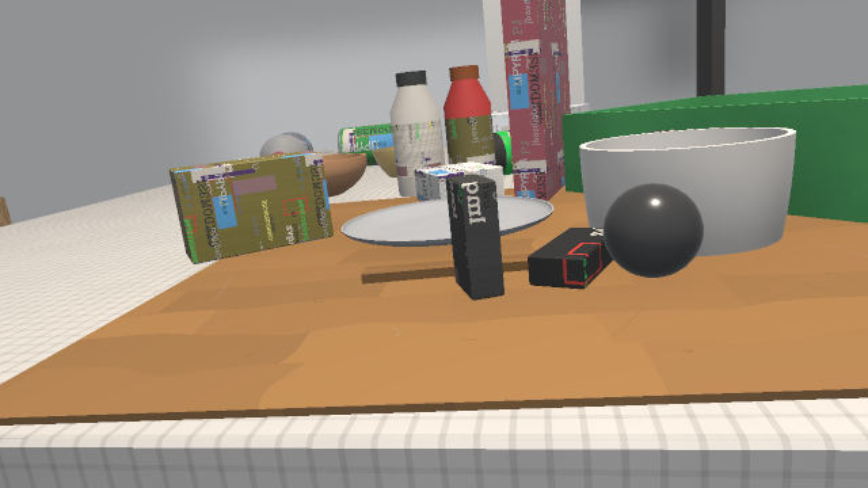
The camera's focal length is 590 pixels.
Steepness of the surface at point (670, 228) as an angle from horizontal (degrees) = 76
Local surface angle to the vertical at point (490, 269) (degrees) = 0
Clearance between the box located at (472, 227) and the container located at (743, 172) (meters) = 0.074
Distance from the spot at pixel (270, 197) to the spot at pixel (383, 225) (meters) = 0.084
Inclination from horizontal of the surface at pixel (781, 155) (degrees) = 88
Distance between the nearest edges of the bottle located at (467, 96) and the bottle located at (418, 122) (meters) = 0.010
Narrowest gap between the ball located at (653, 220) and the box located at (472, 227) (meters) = 0.049
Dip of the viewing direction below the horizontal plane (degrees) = 13
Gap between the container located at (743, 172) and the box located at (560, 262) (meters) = 0.005
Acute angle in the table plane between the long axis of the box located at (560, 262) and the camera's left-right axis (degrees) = 58
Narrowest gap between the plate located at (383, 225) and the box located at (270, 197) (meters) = 0.012
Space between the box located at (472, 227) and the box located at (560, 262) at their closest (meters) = 0.015
